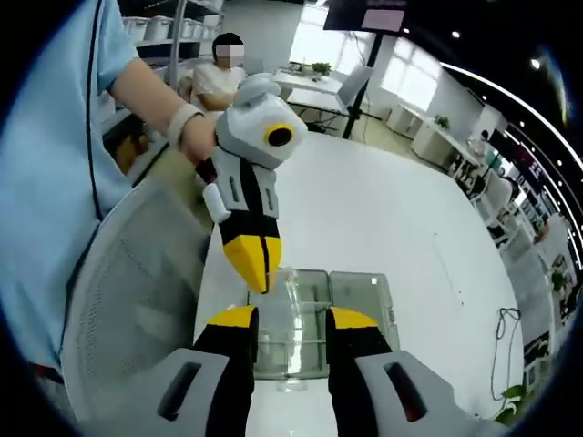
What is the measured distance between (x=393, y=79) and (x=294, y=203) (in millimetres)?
4946

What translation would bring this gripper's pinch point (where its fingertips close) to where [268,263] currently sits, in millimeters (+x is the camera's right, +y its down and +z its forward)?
(-24, -27, 33)

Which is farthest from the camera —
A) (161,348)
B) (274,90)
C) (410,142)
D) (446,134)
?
(410,142)

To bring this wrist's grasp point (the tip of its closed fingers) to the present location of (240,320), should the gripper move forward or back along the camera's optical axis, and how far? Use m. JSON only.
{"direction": "back", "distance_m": 0.039}

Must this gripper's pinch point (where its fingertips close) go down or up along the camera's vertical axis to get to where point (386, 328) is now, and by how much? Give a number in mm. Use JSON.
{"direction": "down", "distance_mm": 110}

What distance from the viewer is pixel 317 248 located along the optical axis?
1.190 feet

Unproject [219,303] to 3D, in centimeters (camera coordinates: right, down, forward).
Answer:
(-11.1, 12.4, 26.2)

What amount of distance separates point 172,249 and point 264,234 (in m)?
0.201

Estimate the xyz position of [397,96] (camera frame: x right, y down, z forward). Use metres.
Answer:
(2.578, -3.076, 3.441)

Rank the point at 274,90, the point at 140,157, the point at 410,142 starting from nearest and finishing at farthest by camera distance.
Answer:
the point at 274,90 < the point at 140,157 < the point at 410,142

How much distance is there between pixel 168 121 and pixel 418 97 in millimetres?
5447

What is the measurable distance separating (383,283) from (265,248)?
246 millimetres

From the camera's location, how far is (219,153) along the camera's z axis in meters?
0.154

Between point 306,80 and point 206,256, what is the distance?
272.9cm

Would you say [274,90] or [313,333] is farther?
[313,333]

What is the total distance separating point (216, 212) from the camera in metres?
0.145

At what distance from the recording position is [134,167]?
51.47 inches

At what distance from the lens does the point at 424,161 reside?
2.980m

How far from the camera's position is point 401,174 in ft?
2.184

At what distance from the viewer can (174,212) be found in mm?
258

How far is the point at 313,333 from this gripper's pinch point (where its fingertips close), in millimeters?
172

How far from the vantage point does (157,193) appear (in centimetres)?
22.1

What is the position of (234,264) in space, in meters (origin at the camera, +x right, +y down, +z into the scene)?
(-0.047, 0.034, 0.150)

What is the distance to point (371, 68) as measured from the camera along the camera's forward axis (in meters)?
0.565

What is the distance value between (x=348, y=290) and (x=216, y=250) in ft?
0.768

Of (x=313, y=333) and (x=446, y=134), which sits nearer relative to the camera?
(x=313, y=333)

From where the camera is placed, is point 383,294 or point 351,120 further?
point 351,120
